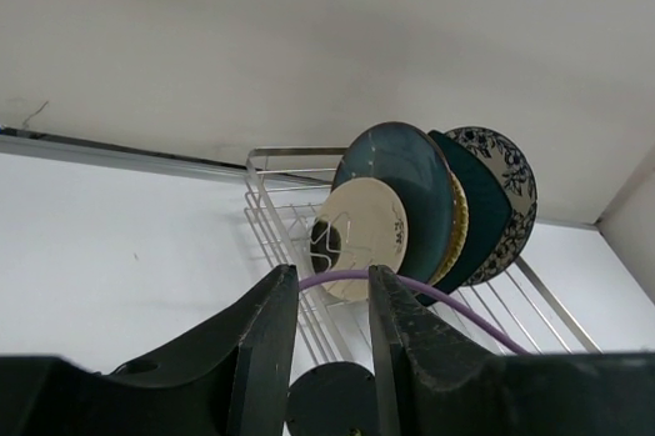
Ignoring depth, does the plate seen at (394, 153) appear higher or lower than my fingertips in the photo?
In the photo, the plate seen at (394, 153) appears higher than the fingertips.

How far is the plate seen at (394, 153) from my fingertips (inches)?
About 17.2 inches straight-line.

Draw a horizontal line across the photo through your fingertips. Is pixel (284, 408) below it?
Yes.

